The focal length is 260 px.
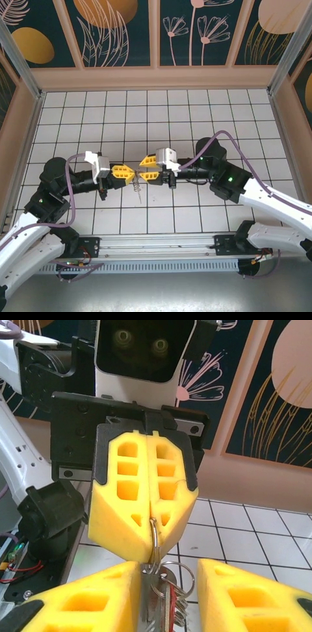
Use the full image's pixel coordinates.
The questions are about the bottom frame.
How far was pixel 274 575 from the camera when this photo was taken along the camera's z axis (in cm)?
51.8

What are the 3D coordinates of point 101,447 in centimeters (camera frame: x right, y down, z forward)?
(-2.6, -1.4, 12.5)

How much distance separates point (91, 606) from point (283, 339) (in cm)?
67.3

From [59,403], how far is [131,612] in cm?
11.3

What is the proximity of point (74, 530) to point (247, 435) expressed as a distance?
0.49 meters

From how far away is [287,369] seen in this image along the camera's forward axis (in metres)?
0.60

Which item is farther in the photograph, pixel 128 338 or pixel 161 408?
pixel 161 408

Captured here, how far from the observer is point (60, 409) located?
0.468 feet

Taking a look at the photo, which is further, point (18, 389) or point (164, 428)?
point (18, 389)

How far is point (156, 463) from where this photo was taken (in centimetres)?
12.8

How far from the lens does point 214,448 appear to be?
0.70 metres

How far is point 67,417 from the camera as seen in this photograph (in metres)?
0.15

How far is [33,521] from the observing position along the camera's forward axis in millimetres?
363

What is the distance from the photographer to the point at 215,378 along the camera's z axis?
0.61m

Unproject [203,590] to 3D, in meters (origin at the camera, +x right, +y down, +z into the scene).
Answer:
(0.015, 0.036, 0.079)

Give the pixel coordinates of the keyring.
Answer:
(154, 544)

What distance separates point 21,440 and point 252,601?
39.8 centimetres

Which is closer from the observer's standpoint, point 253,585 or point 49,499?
point 253,585
